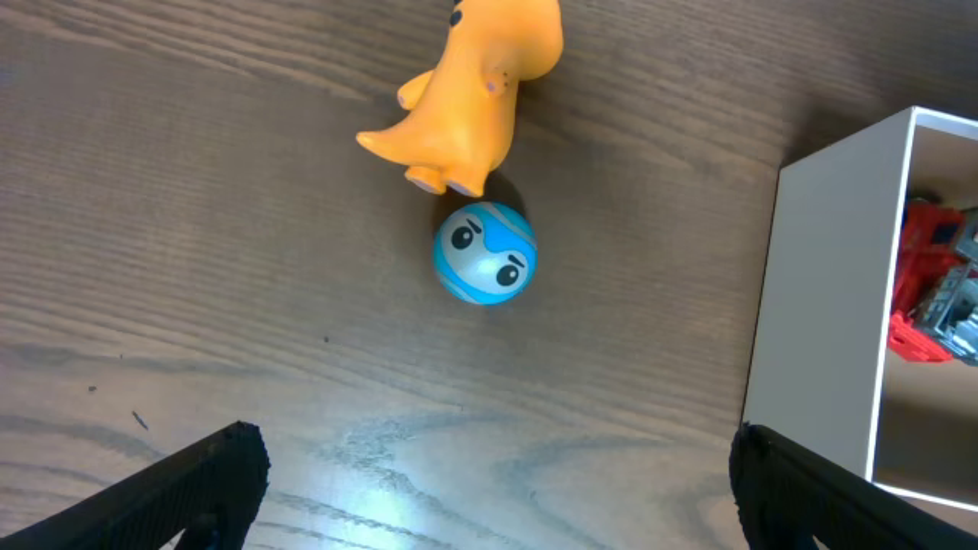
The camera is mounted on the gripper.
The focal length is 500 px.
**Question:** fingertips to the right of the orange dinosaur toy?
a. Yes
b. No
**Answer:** a

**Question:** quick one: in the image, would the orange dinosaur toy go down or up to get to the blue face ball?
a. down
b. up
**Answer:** a

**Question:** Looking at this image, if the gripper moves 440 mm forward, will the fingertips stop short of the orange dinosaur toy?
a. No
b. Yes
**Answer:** a

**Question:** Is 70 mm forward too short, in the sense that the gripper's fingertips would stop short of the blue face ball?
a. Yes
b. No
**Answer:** a

